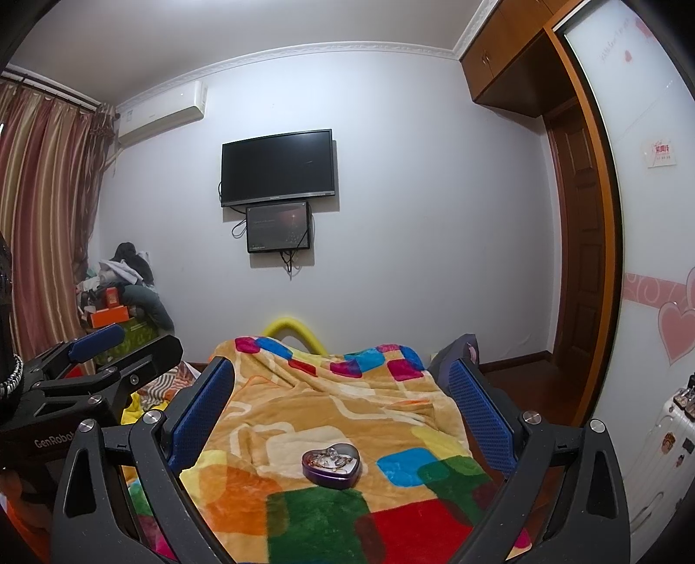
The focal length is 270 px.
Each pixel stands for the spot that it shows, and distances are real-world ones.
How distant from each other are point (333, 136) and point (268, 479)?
5.696ft

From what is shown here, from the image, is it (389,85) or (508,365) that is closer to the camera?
(389,85)

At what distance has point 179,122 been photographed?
59.12 inches

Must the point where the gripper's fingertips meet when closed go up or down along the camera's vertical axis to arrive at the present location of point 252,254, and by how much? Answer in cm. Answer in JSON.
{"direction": "up", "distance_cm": 24.5}

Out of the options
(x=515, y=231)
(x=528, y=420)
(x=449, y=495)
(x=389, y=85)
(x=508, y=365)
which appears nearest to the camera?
(x=528, y=420)

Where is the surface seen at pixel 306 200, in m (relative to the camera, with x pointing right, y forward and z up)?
(-0.187, 1.526, 0.511)

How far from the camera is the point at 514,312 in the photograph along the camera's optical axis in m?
1.664

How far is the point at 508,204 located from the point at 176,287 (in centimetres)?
242.6

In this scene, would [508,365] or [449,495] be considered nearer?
[449,495]

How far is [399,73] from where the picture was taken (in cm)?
143.9

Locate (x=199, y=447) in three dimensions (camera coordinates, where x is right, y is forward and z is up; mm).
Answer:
(-59, 87, -68)

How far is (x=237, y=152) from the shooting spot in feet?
4.828

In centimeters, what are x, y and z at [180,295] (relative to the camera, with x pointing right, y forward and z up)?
(-111.5, 166.8, -6.2)

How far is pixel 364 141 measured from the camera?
1.524 m

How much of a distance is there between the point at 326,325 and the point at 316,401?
3.590 ft

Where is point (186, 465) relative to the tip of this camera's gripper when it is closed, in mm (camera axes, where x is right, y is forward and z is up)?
(-60, -55, -33)

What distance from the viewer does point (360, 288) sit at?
1.648 m

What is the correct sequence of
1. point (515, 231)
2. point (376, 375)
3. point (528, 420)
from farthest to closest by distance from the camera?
1. point (515, 231)
2. point (376, 375)
3. point (528, 420)

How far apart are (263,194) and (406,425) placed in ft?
4.747

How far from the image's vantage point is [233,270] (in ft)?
5.397

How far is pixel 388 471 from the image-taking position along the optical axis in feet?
1.227

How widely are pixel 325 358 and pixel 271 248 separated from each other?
31.35 inches

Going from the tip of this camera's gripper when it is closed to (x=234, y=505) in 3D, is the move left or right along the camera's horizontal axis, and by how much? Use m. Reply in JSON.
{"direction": "left", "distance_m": 0.148}

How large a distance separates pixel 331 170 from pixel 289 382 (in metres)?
1.214

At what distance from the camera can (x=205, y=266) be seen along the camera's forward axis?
5.388ft

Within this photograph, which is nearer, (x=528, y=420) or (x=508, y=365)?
(x=528, y=420)

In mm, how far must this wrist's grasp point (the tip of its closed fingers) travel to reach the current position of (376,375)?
824
